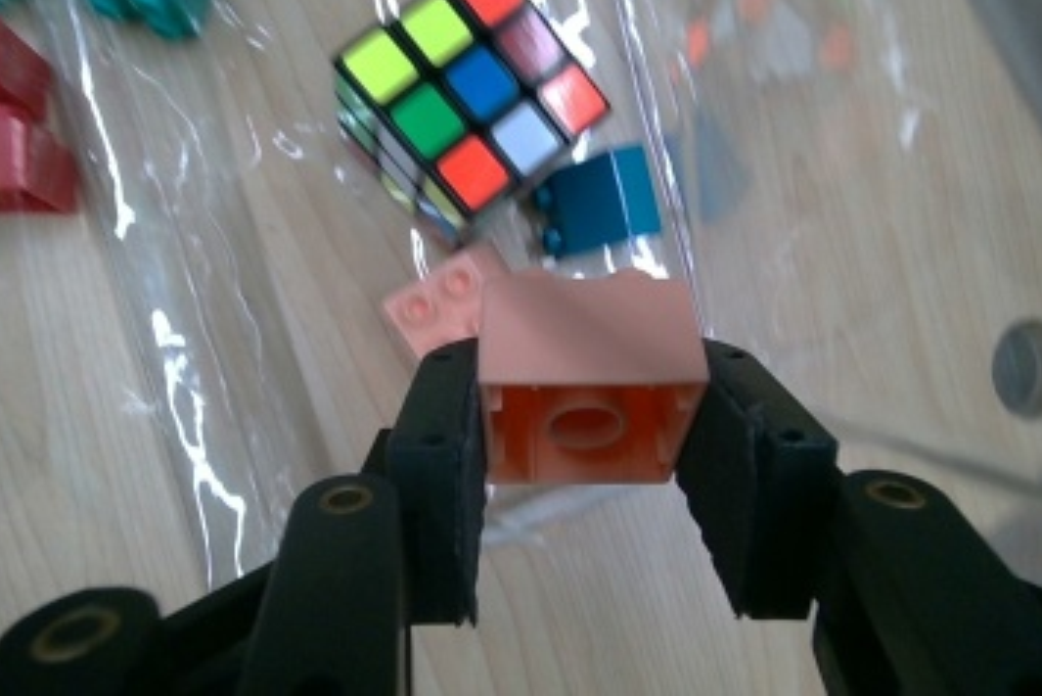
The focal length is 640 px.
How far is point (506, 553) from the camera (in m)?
0.233
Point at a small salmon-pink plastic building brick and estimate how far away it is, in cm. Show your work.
Position in the image: (594, 368)
Edge pixels: (479, 377), (705, 377)
Size in pixels = 705 - 479 = 226 px
Physical size: about 3.0 cm
Depth = focal length * physical size / size in pixels = 640 * 3.0 / 226 = 8.5 cm
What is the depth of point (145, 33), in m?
0.204
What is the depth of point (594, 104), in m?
0.182
